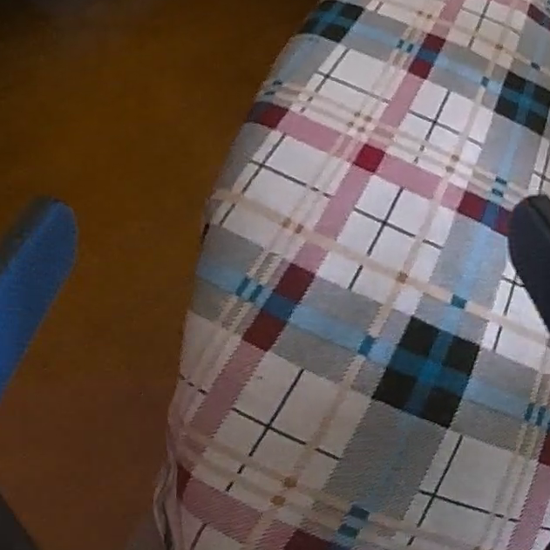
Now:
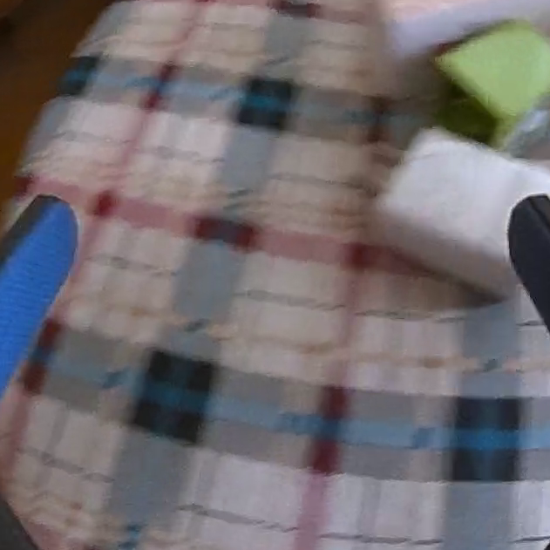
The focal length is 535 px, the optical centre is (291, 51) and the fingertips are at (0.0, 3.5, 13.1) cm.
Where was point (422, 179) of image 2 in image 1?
out of view
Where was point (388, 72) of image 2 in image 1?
out of view
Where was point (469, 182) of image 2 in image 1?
out of view
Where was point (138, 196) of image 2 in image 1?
[404, 158]
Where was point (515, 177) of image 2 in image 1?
out of view
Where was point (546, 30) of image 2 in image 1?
out of view
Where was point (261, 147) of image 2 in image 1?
[521, 143]
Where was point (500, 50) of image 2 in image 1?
out of view
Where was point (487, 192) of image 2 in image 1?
out of view
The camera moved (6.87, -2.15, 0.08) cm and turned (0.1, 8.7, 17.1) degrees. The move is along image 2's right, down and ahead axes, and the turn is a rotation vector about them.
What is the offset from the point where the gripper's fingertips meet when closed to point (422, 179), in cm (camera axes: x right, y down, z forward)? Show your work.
In image 1: out of view, so can't triangulate
Depth ≈ 14.7 cm
Right of the camera ≈ 3.8 cm
Down from the camera ≈ 3.7 cm
From the fingertips = (right, down, depth) - fingertips = (3.8, 3.7, 14.7) - (0.0, 3.5, 13.1) = (3.8, 0.2, 1.6) cm
Is that point where the fingertips would close? maybe
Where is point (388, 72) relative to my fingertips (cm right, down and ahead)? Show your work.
In image 1: out of view, so can't triangulate
Depth ≈ 19.0 cm
Right of the camera = (x - centre x) × depth / focal length = (388 - 291) × 19.0 / 535 = 3.4 cm
Down from the camera = (y - centre y) × depth / focal length = (72 - 51) × 19.0 / 535 = 0.7 cm
From the fingertips = (right, down, depth) - fingertips = (3.4, 0.7, 19.0) - (0.0, 3.5, 13.1) = (3.4, -2.8, 5.9) cm
Is that point where the fingertips would close? no
